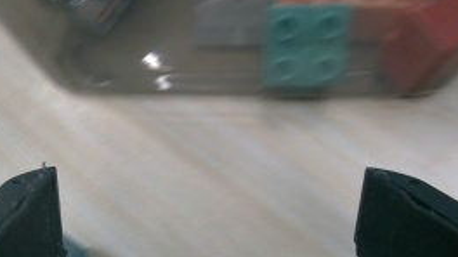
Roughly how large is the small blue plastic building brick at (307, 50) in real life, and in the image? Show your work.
Actual size ~ 3.1 cm
Opposite edges: (307, 6), (307, 85)
Size in the image = 85 - 6 = 79 px
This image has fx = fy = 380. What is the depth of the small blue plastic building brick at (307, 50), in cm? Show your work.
Distance from the camera = focal length * actual size / size in the image = 380 * 3.1 / 79 = 14.9 cm
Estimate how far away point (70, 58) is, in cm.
20.3
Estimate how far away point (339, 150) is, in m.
0.160
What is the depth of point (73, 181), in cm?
17.0
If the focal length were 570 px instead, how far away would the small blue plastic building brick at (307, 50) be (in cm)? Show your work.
Distance from the camera = focal length * actual size / size in the image = 570 * 3.1 / 79 = 22.4 cm
